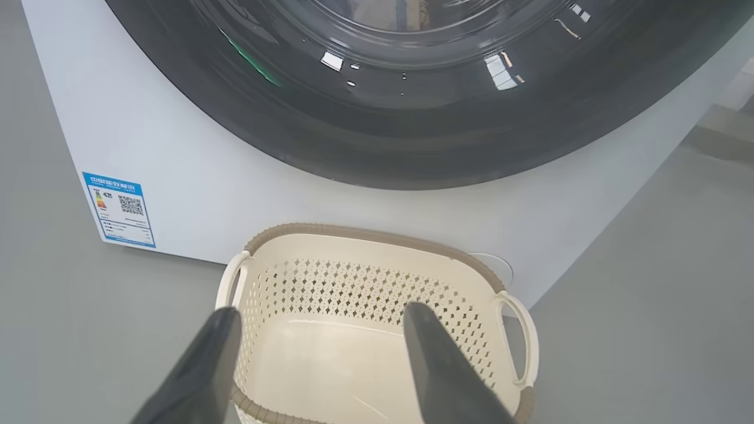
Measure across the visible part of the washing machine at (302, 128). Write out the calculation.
True size ≈ 57.2 cm
Endpoints: (62, 128), (690, 128)
Size in pixels = 690 - 62 = 628 px
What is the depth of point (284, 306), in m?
0.500
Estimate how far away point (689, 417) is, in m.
0.508
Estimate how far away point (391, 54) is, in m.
0.328
